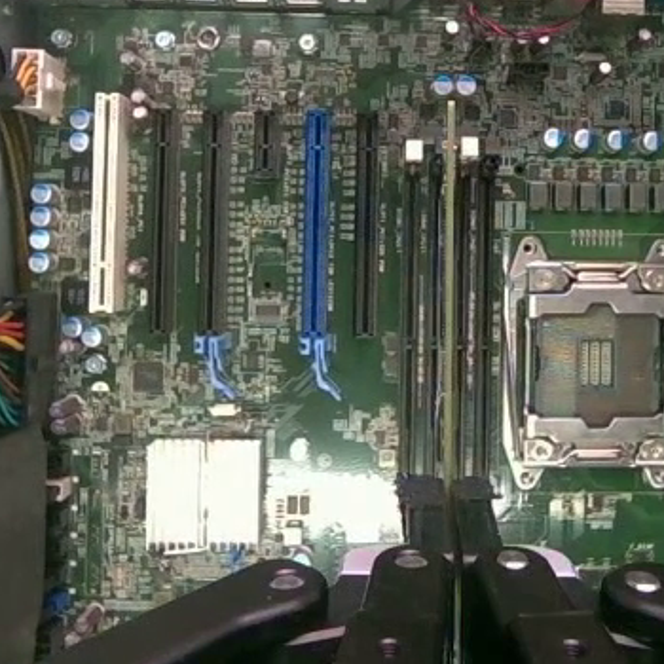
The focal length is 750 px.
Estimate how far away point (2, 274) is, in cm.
28.9
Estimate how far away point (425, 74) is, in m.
0.309
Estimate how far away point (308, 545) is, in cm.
30.0
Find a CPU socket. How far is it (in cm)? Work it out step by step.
Position in the image: (594, 376)
Edge pixels: (599, 262), (599, 465)
Apparent size = 465 - 262 = 203 px
Actual size ≈ 8.2 cm
Depth = focal length × actual size / apparent size = 750 × 8.2 / 203 = 30.3 cm
